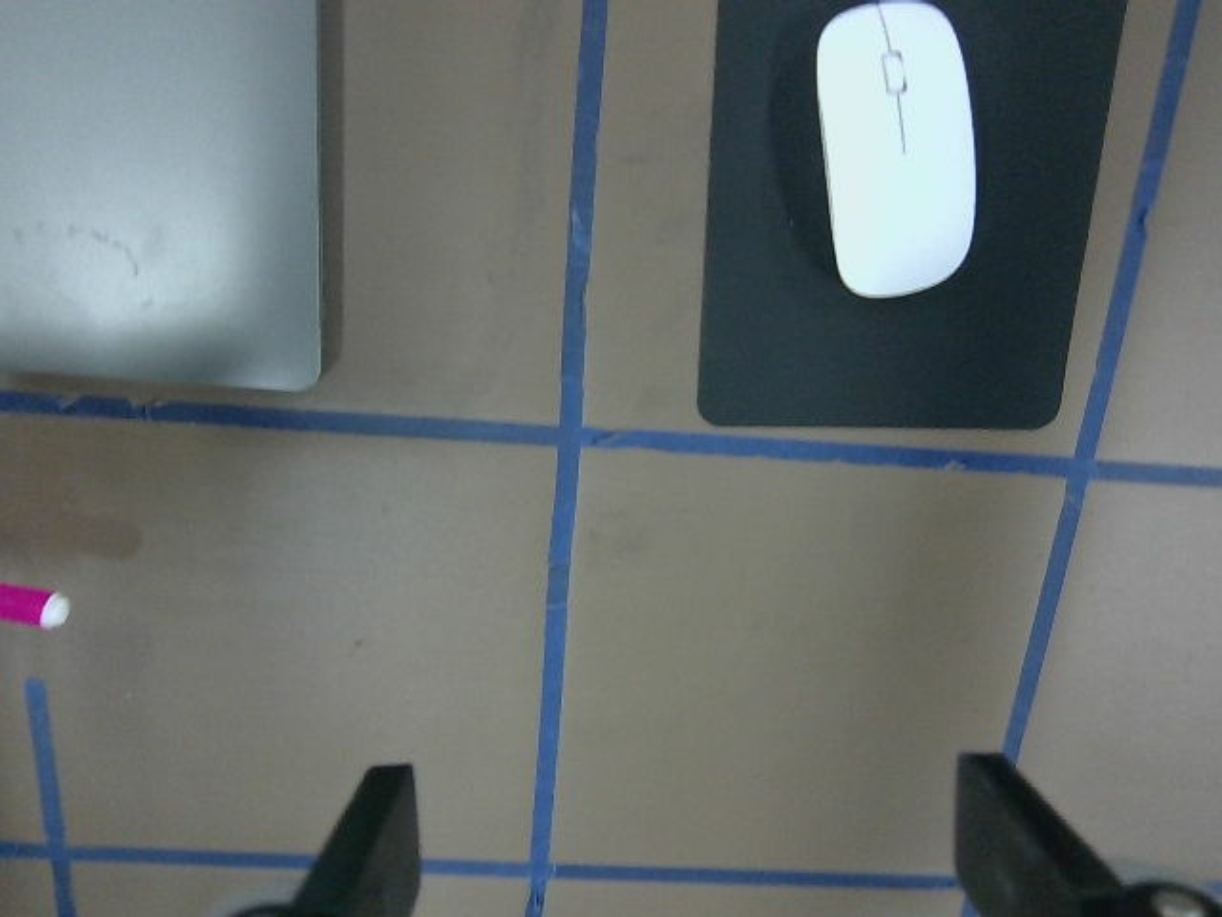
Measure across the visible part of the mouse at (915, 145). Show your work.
Physical span ≈ 5.9 cm
Edges: (824, 156), (974, 139)
Span in the image = √((974 − 824)² + (156 − 139)²) = 151 px
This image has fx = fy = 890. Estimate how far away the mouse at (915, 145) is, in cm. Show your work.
Distance = focal length × physical span ÷ span in the image = 890 × 5.9 ÷ 151 = 34.8 cm
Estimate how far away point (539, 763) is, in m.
0.45
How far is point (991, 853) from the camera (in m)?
0.13
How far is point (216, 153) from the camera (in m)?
0.35
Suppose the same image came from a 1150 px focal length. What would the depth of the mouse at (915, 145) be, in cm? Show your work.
Distance = focal length × physical span ÷ span in the image = 1150 × 5.9 ÷ 151 = 44.9 cm
